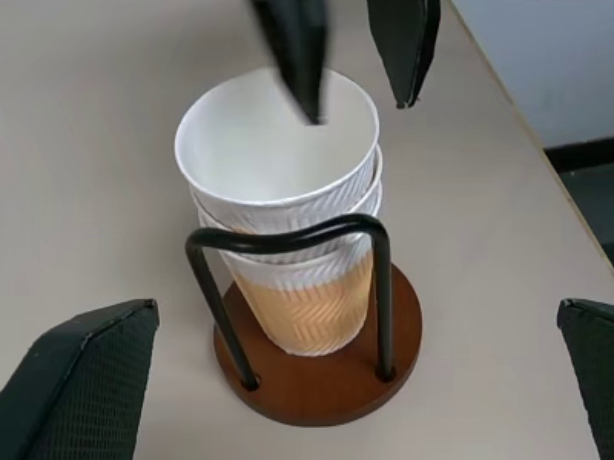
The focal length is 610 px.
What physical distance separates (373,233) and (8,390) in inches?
5.82

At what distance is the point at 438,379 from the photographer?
27.5 centimetres

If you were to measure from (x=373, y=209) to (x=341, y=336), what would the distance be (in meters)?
0.073

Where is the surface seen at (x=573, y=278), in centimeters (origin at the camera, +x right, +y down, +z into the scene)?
(13.2, 2.4, 30.2)

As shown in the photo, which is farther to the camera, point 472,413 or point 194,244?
point 472,413

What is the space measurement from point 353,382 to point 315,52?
151 mm

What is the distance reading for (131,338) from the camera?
9.0cm

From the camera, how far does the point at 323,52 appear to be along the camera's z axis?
0.189 m

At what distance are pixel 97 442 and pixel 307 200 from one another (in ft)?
0.422

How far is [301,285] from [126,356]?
0.140 m

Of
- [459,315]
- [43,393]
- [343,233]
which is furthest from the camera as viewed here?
[459,315]

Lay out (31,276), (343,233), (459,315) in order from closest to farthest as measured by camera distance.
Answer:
(343,233) → (459,315) → (31,276)

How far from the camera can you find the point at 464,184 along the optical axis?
0.350 metres

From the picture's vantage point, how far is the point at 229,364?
28.5 centimetres

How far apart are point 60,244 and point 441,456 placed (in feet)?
0.800

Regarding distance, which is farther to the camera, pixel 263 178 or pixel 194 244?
pixel 263 178

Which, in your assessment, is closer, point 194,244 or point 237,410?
point 194,244

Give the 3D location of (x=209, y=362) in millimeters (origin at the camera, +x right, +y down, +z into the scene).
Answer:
(-48, 66, 293)

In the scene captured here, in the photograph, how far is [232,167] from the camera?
0.812 ft

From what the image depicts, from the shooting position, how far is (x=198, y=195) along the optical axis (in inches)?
8.21

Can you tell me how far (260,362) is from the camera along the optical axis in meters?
0.281

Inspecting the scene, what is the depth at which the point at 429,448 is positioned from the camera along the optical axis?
25.6 centimetres

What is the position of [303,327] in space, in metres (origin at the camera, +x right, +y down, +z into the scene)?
(-0.002, 0.042, 0.254)
